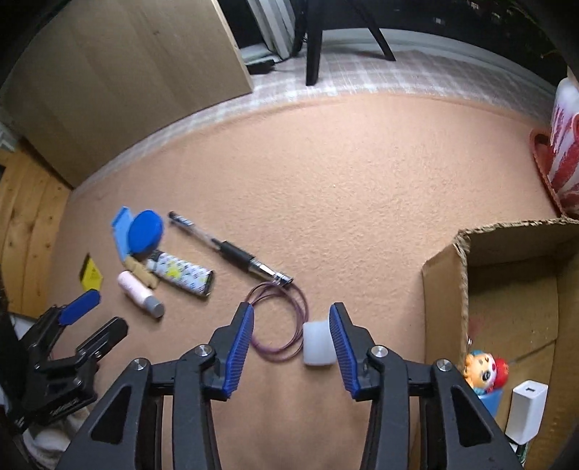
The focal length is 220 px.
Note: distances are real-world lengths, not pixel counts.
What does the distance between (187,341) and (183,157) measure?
0.690 feet

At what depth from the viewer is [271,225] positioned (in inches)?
7.01

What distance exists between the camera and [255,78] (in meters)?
0.261

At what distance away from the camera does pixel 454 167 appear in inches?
5.91

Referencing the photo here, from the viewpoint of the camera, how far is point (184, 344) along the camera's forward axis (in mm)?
170

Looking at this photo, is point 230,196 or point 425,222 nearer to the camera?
point 425,222

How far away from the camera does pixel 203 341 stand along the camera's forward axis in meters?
0.166

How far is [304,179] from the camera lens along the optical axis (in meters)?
0.182

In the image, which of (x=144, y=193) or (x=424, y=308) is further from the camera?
(x=144, y=193)

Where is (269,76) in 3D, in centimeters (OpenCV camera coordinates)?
(-3.1, -25.4, 25.4)

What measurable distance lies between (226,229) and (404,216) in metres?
0.146

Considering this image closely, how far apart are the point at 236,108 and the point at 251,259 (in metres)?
0.212

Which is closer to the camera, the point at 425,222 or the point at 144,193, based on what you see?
the point at 425,222

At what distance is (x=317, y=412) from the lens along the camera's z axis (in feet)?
0.424

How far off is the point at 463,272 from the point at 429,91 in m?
0.251

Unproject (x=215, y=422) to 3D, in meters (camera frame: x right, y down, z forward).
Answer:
(-0.065, 0.149, 0.143)

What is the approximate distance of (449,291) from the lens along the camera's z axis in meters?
0.088

